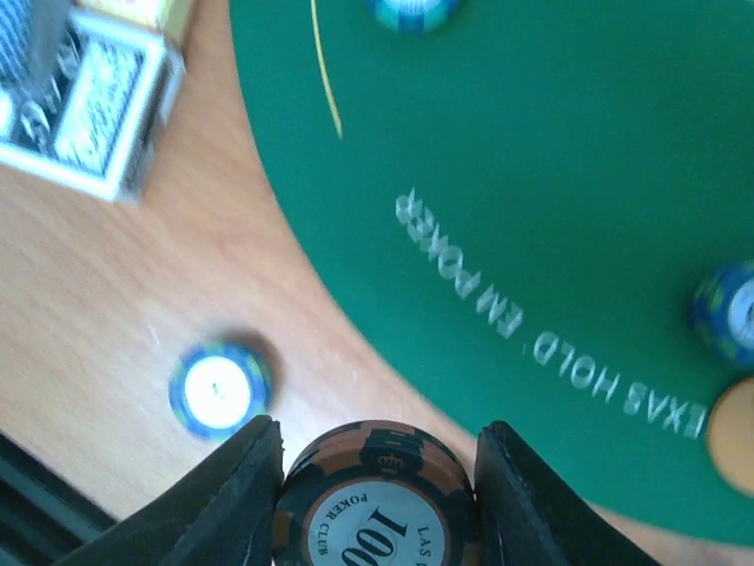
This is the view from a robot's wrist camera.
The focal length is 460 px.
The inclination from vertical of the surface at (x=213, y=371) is 88°.
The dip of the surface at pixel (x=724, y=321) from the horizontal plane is 8°.
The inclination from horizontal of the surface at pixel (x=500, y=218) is 0°.
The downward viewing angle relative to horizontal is 88°.
